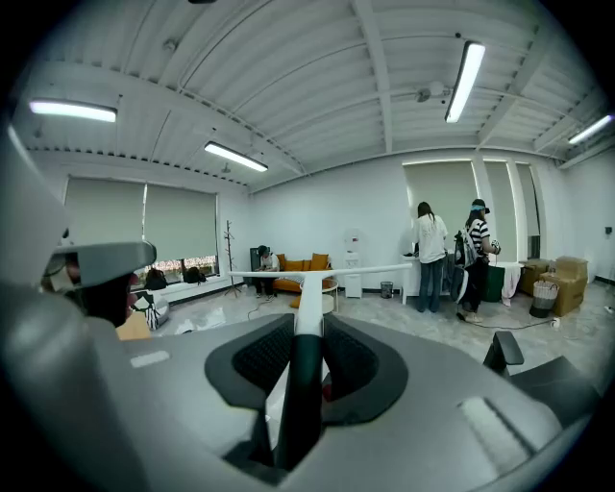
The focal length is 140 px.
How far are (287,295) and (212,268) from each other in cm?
193.4

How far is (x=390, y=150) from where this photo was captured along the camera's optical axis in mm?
1971

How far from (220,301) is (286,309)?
4.510 ft

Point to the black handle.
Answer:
[299, 384]

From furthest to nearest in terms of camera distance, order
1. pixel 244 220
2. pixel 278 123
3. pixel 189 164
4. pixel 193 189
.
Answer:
pixel 244 220, pixel 193 189, pixel 189 164, pixel 278 123

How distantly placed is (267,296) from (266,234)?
1575 mm

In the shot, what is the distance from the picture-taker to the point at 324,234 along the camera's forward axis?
2.924 m

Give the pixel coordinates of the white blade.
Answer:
(328, 272)

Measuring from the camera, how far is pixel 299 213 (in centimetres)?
316.4

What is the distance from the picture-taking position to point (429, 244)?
62.57 inches

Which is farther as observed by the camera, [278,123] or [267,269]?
[267,269]

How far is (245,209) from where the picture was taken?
3694mm

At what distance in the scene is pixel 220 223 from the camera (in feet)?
10.083

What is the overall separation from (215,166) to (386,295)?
13.378 ft

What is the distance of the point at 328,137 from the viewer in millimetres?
1987

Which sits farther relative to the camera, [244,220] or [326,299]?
[244,220]

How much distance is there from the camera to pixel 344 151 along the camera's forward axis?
238.2 cm

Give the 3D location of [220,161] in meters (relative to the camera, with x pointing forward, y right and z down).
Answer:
(2.296, -1.728, -1.556)

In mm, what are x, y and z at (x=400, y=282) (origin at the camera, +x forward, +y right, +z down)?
(2302, 1626, 732)
